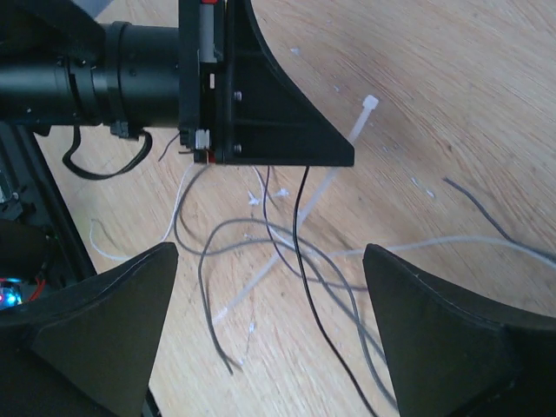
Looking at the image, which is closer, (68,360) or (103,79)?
(68,360)

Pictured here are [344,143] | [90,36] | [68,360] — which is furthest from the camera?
[344,143]

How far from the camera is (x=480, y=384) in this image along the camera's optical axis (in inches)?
2.64

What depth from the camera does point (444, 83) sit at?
0.944 ft

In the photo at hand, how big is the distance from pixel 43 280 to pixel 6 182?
16.7 centimetres

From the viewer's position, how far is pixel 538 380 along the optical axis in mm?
56

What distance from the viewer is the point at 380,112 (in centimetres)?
30.1

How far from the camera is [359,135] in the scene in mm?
302

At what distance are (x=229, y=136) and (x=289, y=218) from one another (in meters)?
0.133

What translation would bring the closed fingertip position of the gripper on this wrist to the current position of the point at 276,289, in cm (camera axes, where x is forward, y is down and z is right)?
(14.4, 5.0, 0.3)

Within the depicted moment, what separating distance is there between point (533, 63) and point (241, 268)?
0.962 feet

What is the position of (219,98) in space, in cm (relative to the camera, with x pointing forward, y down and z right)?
(18.3, -6.0, -3.3)

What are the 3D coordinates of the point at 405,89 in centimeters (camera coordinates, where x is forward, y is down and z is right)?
(29.8, -10.7, 11.0)

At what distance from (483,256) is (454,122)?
0.111 m

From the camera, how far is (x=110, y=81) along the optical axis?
0.173 m

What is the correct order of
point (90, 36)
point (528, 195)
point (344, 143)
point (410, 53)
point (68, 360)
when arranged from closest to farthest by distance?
1. point (68, 360)
2. point (90, 36)
3. point (344, 143)
4. point (528, 195)
5. point (410, 53)

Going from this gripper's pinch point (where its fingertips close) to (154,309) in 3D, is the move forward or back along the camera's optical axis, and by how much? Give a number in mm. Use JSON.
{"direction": "back", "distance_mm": 30}

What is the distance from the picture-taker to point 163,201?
35.9 cm

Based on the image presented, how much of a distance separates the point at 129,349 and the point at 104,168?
35.5 centimetres

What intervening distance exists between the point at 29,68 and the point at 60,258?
26.6 cm

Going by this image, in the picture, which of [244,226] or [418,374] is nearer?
[418,374]

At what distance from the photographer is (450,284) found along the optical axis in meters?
0.098

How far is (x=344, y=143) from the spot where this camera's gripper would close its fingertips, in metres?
0.096

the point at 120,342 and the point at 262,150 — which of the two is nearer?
the point at 120,342

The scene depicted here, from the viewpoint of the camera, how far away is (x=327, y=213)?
0.294 m

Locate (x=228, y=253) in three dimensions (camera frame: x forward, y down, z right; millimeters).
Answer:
(317, 39, -48)

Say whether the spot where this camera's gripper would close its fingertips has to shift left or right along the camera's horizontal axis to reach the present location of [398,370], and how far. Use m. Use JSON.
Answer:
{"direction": "right", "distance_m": 0.044}
